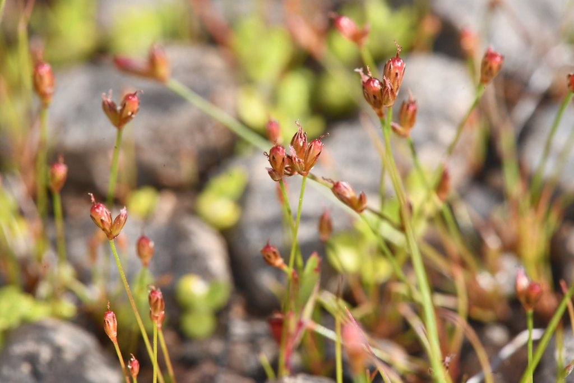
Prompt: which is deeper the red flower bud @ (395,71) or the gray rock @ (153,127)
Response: The gray rock

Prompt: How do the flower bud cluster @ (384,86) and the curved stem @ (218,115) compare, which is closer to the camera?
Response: The flower bud cluster

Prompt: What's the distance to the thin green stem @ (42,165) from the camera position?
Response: Approximately 12.6 cm

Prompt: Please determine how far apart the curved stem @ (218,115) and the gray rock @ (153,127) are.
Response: Approximately 3.2 cm

